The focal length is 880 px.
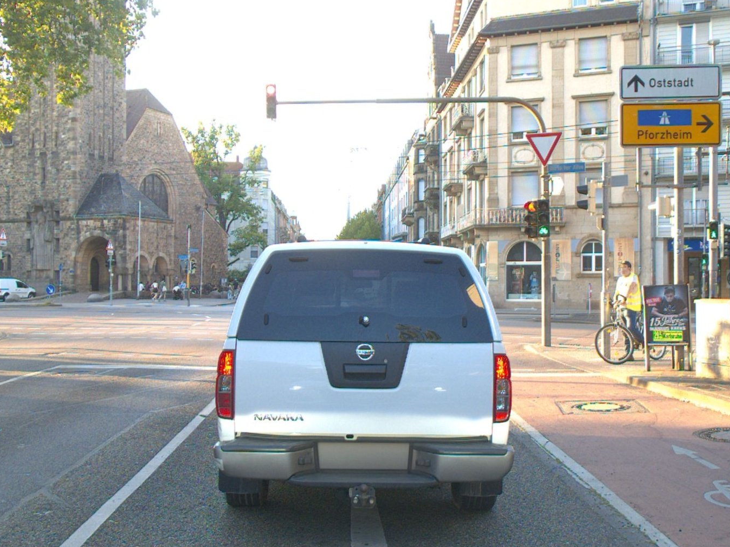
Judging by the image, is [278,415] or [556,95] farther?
[556,95]

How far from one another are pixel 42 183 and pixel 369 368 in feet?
259

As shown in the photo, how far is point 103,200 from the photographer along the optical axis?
252 ft

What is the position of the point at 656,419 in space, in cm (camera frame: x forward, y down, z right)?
(932, 149, 312)

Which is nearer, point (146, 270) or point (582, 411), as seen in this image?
point (582, 411)

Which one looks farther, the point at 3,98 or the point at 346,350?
the point at 3,98

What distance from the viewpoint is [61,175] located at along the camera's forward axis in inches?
3039

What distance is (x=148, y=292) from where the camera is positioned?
244ft

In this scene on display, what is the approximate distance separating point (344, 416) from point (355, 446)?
0.60ft

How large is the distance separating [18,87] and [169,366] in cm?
1427

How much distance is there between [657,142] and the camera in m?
13.1

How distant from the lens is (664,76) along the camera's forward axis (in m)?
13.1

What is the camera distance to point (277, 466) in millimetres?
4917

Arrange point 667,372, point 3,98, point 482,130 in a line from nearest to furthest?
point 667,372
point 3,98
point 482,130

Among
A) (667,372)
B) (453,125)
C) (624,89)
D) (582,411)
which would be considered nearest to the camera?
(582,411)

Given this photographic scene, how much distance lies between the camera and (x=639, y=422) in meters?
9.19

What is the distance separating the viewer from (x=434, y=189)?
75247 mm

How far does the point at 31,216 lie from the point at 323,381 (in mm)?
78908

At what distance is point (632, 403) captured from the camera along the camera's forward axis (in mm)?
10411

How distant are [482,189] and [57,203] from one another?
4105 centimetres

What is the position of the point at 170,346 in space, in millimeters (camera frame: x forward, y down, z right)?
(19265, 1531, -4271)

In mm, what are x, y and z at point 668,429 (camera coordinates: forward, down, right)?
(8701, 1484, 3035)

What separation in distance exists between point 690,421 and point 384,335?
5315mm
